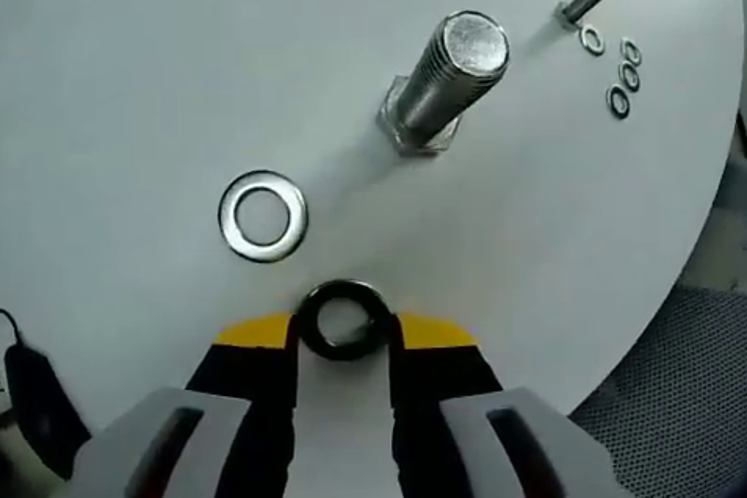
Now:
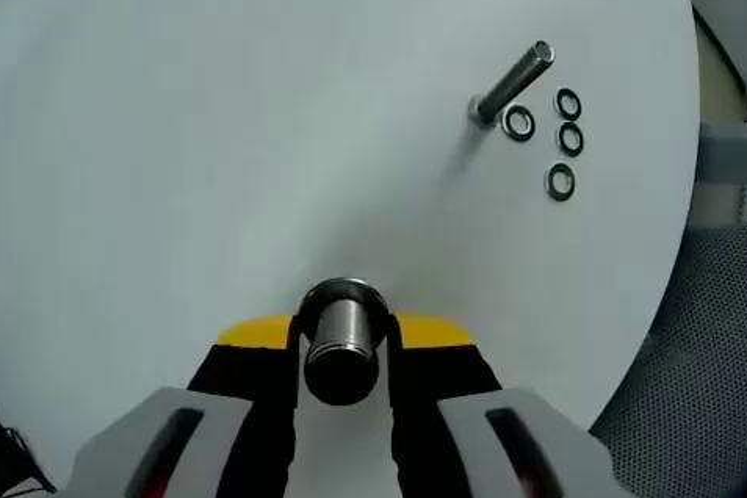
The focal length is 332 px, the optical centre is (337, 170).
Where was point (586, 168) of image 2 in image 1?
[639, 109]
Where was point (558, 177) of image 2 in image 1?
[616, 97]
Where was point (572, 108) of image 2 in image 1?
[634, 58]
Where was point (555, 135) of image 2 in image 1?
[618, 67]
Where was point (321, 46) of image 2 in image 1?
out of view
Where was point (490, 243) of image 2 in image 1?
[558, 117]
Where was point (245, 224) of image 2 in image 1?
[344, 11]
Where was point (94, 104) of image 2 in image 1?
out of view
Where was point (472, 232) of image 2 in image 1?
[545, 99]
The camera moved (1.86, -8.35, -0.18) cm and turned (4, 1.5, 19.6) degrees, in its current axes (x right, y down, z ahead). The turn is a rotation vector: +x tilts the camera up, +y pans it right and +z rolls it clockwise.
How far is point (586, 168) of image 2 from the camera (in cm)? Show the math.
Same point in image 1: (639, 109)
Lens distortion: too large to triangulate
Estimated depth ≈ 14.3 cm
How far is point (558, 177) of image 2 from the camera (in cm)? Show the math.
Same point in image 1: (616, 97)
Lens distortion: too large to triangulate
Estimated depth ≈ 14.3 cm
